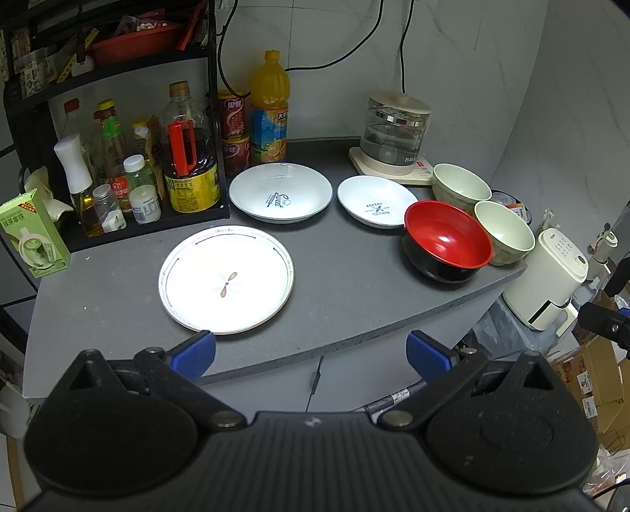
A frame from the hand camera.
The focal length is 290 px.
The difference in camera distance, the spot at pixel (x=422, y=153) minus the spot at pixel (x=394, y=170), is 8.9 in.
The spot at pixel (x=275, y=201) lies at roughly 22.2 in from the camera.
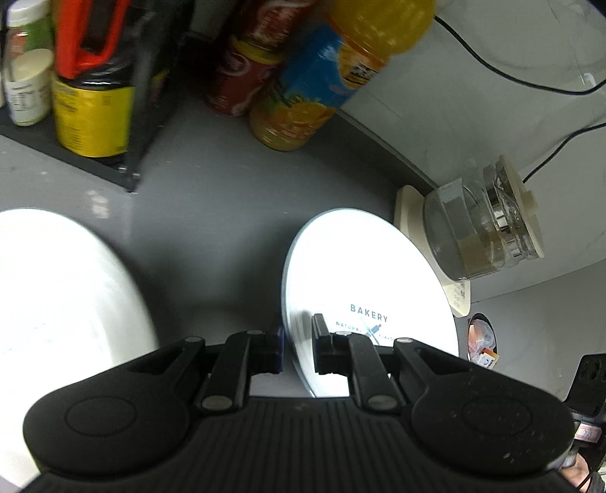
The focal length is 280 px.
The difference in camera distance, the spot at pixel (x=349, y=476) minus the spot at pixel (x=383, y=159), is -14.3 in.
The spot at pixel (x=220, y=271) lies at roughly 9.5 in from the camera.
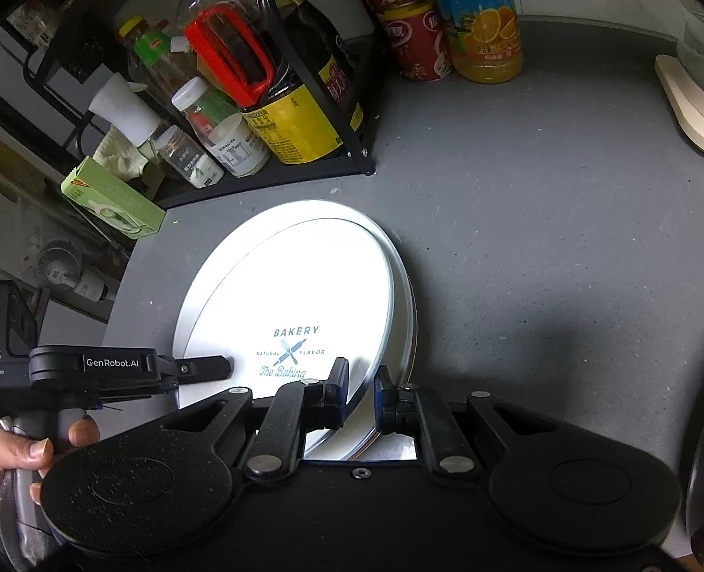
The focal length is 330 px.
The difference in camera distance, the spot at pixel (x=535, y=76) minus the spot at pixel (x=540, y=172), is 1.4 in.
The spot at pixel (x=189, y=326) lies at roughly 8.9 in from the camera.
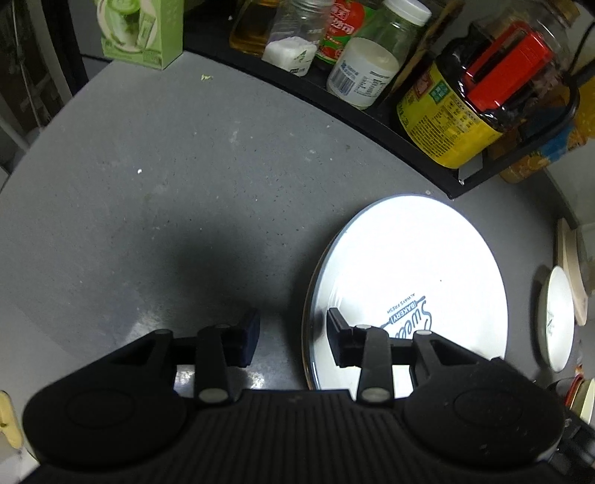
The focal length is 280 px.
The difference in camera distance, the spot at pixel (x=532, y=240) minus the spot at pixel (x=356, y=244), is 5.4 in.
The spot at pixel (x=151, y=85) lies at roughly 8.0 in from the camera.
